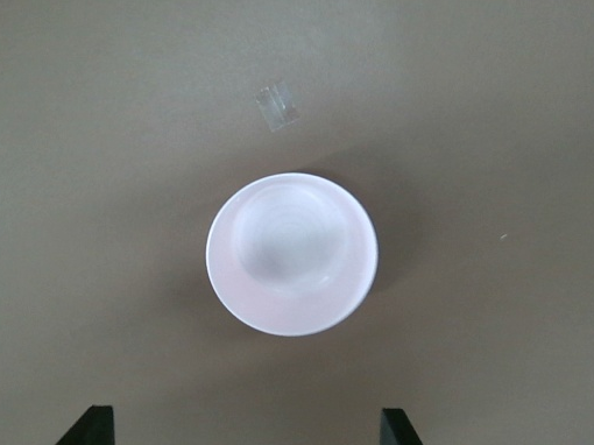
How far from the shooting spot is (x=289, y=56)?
0.324 meters

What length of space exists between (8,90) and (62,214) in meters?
0.095

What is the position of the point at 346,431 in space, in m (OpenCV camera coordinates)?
(0.045, 0.189, 0.399)

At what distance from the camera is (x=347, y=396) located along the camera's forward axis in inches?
15.38

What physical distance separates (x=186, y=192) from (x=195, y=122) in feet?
0.171

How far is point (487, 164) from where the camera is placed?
0.349m

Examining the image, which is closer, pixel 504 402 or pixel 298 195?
pixel 298 195

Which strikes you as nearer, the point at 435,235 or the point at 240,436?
the point at 435,235

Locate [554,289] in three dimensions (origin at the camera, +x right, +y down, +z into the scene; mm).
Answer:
(212, 56, 376)

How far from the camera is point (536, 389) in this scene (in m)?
0.398

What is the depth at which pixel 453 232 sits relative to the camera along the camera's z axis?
36.1 centimetres

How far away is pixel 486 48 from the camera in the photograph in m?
0.330

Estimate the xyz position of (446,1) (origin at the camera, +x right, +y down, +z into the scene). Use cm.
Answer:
(10.3, -15.1, 32.1)

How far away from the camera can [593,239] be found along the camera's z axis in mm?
368

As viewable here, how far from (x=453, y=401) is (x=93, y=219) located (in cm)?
34.1

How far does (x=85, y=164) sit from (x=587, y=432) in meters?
0.491

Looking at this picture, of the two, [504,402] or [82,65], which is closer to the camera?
[82,65]

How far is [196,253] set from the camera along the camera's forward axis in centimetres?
35.4

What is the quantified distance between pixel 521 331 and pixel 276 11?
1.050ft

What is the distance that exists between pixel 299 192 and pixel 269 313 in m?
0.096

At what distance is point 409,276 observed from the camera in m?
0.368
